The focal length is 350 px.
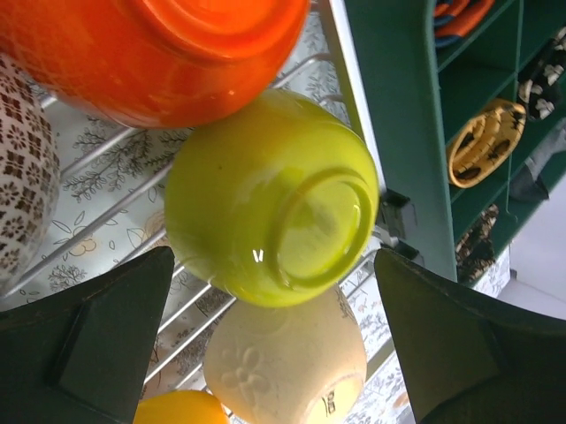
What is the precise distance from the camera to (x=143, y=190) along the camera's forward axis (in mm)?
195

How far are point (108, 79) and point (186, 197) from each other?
0.063 meters

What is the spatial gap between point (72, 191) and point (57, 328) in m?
0.120

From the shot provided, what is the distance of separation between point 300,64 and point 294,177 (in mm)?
117

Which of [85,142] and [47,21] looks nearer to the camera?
[47,21]

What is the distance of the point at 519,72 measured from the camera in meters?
0.272

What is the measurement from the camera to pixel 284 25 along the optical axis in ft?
0.304

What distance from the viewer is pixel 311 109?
154 millimetres

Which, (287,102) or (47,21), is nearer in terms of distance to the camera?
(47,21)

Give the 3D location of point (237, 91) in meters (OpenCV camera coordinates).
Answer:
(-0.012, -0.040, 0.111)

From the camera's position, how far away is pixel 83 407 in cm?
8.4

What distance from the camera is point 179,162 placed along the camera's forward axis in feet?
0.494

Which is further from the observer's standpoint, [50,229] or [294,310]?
[294,310]

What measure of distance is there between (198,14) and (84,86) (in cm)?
3.8

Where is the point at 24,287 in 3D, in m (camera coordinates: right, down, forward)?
(-0.131, 0.038, 0.178)

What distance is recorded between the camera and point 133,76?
8.9cm

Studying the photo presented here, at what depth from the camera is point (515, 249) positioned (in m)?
0.724

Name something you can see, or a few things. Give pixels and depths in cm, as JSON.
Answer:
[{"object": "lime green bowl", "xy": [270, 200], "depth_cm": 13.3}]
